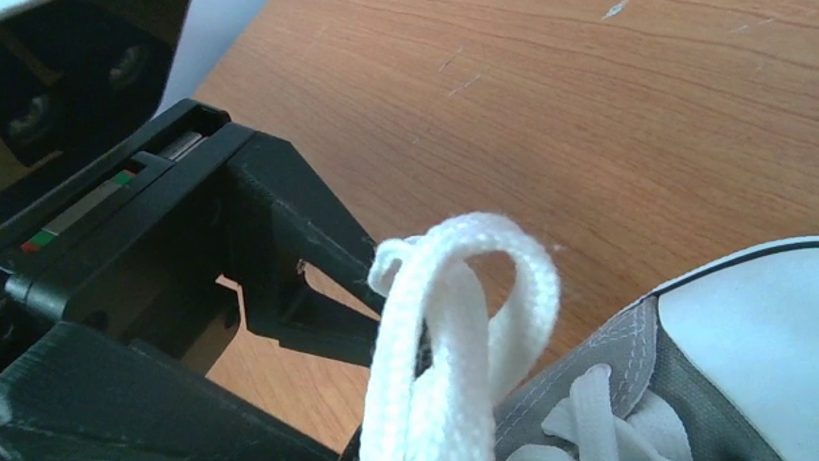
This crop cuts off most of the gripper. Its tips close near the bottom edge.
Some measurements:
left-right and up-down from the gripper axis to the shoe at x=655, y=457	right by 6 cm, down by 2 cm
